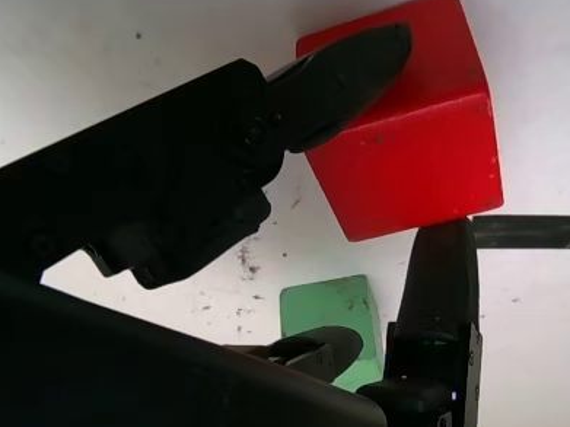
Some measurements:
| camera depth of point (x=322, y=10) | 17.5 cm |
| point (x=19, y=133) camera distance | 21.4 cm |
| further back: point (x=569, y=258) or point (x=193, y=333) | Point (x=193, y=333) |
